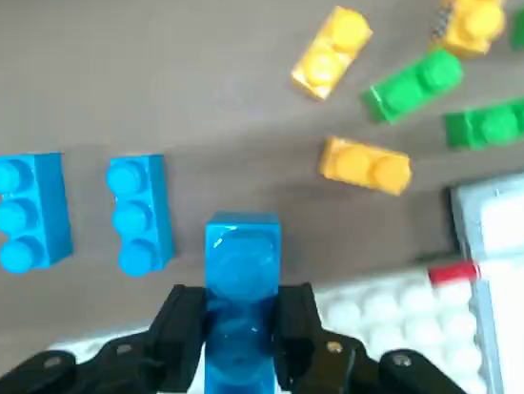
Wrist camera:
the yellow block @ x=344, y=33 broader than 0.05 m Nope
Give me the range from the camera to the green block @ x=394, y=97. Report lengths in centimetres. 27 cm
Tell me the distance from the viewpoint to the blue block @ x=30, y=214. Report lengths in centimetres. 29 cm
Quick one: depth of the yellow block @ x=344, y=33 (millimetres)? 259 mm
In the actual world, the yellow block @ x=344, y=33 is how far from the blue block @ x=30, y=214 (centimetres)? 28 cm
